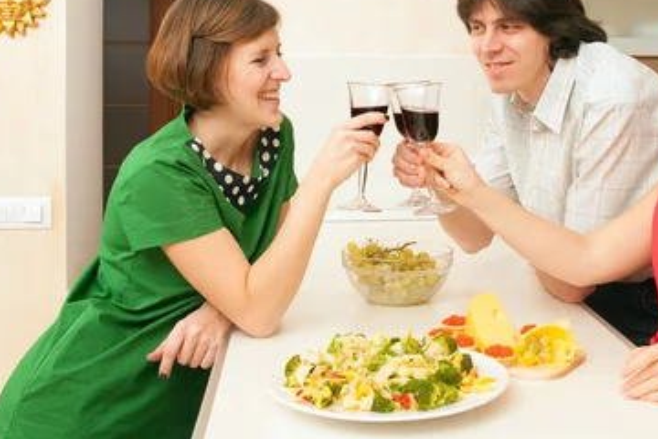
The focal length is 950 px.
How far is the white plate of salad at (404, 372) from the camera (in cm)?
114.2
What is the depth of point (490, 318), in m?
1.39
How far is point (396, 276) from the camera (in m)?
1.61
